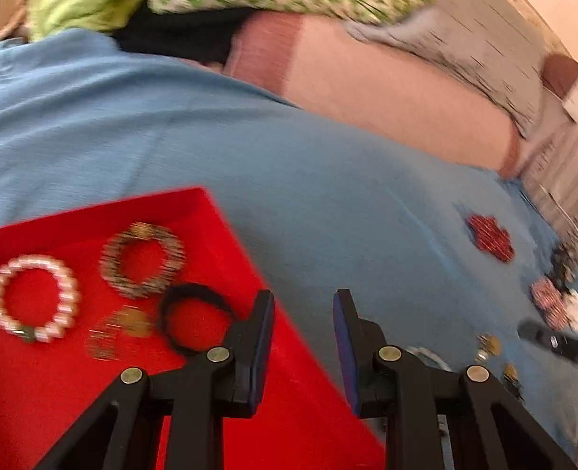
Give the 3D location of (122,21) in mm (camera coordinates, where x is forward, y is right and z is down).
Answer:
(355, -312, -379)

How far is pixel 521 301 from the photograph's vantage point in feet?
1.076

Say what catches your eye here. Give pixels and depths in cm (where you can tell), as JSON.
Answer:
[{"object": "black-and-gold patterned beaded bracelet", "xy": [142, 260]}, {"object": "black twisted hair-tie ring", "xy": [194, 317]}, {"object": "red-and-white striped bow", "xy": [548, 302], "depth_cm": 31.0}, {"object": "dark red fabric bow", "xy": [492, 236], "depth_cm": 36.3}, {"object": "shallow red cardboard tray", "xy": [307, 442], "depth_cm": 14.8}, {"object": "round pendant", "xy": [118, 331], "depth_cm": 15.1}]

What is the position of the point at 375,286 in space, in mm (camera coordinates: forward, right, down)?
(259, 80, 49)

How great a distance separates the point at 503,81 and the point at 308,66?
51.0 cm

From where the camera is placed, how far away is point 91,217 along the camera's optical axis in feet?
0.551

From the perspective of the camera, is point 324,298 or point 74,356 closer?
point 74,356

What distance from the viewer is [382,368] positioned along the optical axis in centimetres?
7.0

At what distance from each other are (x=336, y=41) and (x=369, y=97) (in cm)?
12.8

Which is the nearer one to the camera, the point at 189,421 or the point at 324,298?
the point at 189,421

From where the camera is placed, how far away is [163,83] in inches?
13.63

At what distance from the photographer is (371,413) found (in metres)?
0.063

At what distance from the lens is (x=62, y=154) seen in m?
0.214

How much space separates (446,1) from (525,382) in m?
0.697

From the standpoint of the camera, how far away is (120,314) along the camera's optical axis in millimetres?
158

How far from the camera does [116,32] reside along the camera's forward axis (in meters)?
0.356

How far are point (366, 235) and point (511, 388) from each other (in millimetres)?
247

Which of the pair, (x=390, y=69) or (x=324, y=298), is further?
(x=390, y=69)
